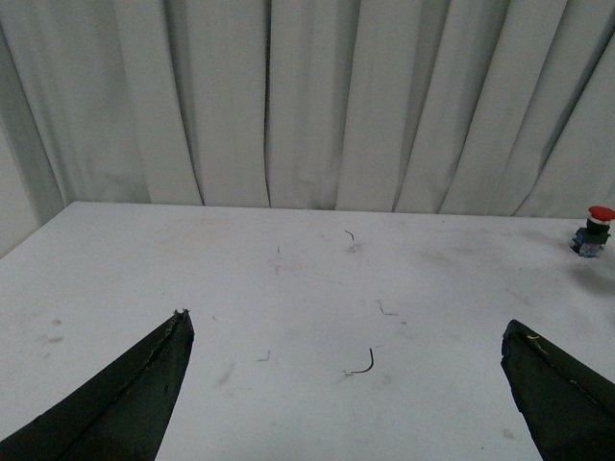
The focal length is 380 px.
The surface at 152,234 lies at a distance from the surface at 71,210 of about 185 millimetres.
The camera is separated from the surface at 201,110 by 589 millimetres.
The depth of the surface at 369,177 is 659 millimetres.
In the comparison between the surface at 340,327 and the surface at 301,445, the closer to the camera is the surface at 301,445.
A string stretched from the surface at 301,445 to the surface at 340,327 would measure 153 millimetres.
